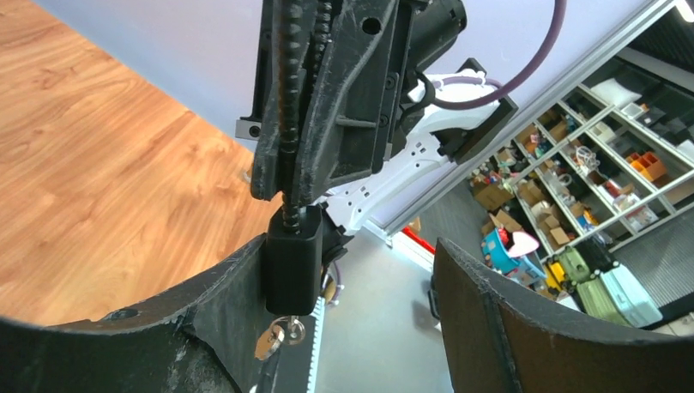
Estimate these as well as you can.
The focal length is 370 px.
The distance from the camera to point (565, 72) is 28.9 in.
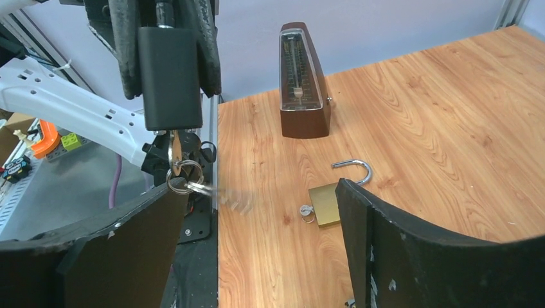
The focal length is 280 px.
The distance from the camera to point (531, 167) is 15.9 in.
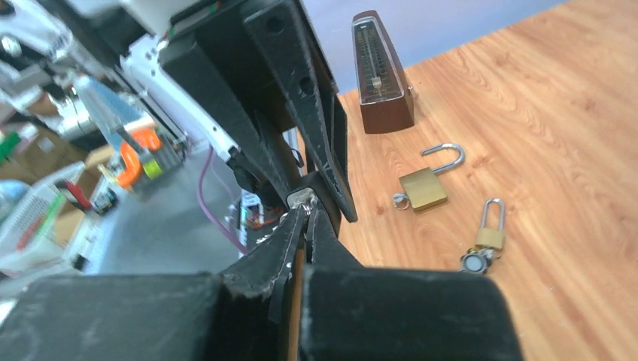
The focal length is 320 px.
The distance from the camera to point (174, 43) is 5.8 in.
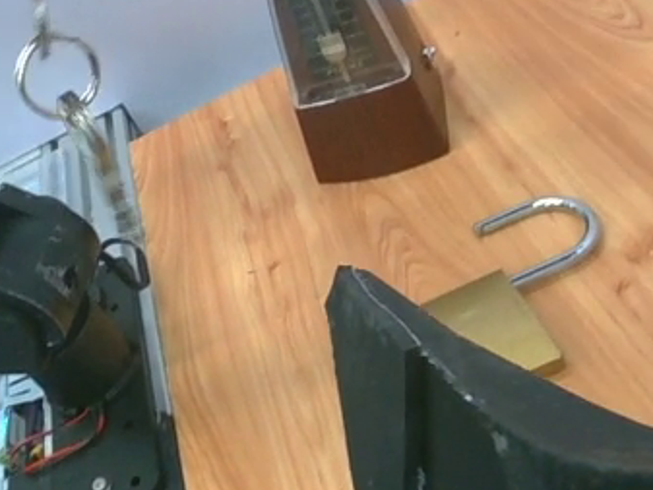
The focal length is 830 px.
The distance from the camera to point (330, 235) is 22.1 in.
